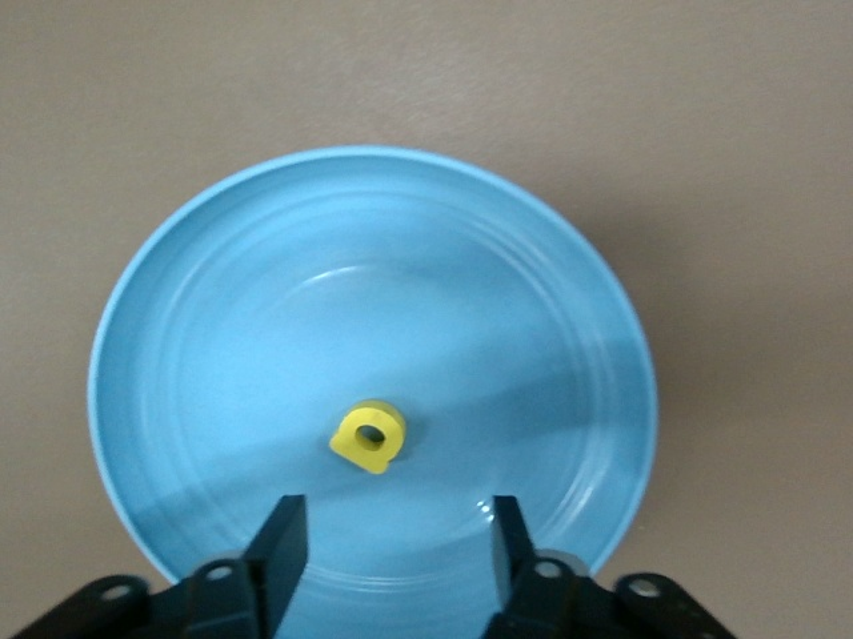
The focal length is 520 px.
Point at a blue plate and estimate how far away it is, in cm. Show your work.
Location: (200, 306)
Endpoints: (88, 392), (656, 392)
Apparent size = 656 - 88 = 568 px
Actual size: about 19.1 cm
Depth = focal length * actual size / apparent size = 520 * 19.1 / 568 = 17.5 cm
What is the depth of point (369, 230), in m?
0.176
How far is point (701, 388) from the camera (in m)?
0.200
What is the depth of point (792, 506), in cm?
21.3
